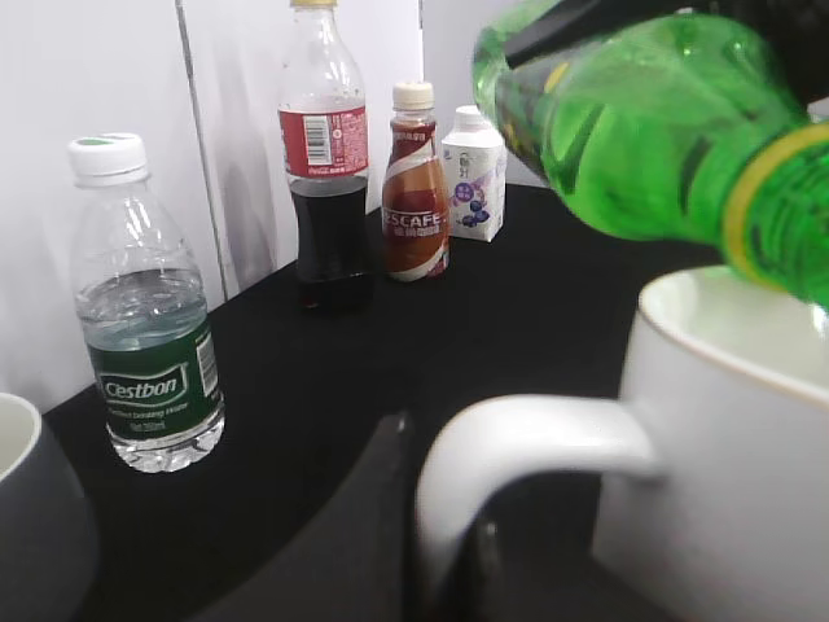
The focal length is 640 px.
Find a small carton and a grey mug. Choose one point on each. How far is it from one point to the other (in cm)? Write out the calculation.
Small carton: at (473, 175), depth ≈ 62.2 cm
Grey mug: at (33, 520), depth ≈ 23.3 cm
Gap across the image ≈ 27.5 cm
Depth gap = 62.2 - 23.3 = 38.9 cm
Distance = √(gap across the image² + depth gap²) = √(27.5² + 38.9²) = 47.6 cm
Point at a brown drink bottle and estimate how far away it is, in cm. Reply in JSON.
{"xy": [415, 188], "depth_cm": 52.5}
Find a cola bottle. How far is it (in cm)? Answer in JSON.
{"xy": [325, 156], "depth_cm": 44.9}
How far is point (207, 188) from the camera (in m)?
0.49
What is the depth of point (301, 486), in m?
0.33
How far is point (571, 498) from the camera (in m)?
0.32
